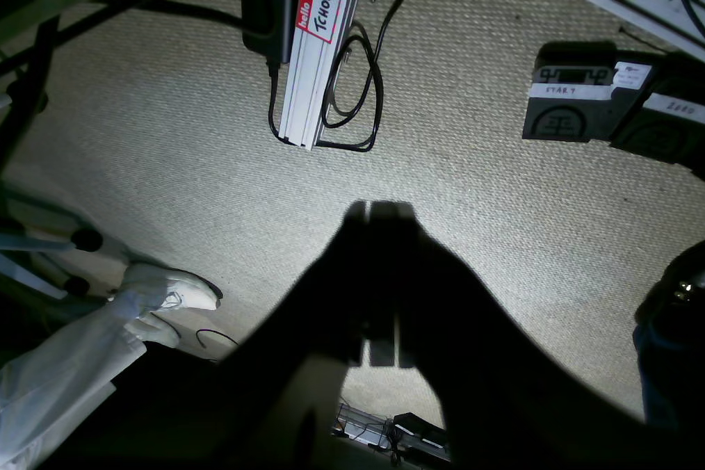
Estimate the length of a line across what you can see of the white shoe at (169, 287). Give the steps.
Actual span ≈ 12.7 cm
Edge pixels: (165, 310), (173, 270)
Apparent span = √((173 - 165)² + (310 - 270)²) = 41 px
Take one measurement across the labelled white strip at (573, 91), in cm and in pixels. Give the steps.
Actual span ≈ 10.2 cm
Edge pixels: (530, 89), (611, 93)
Apparent span = √((611 - 530)² + (93 - 89)²) = 81 px
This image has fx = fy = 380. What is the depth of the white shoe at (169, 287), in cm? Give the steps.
Distance = focal length × actual span / apparent span = 380 × 12.7 / 41 = 117.7 cm
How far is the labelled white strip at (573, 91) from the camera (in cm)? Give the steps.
Distance = focal length × actual span / apparent span = 380 × 10.2 / 81 = 47.9 cm
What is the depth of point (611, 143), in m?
0.54
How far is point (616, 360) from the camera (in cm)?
94.3
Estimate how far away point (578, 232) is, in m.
0.69
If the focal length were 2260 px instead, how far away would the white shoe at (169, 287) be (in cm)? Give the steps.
Distance = focal length × actual span / apparent span = 2260 × 12.7 / 41 = 700.0 cm
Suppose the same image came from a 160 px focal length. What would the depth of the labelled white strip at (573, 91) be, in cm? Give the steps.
Distance = focal length × actual span / apparent span = 160 × 10.2 / 81 = 20.1 cm
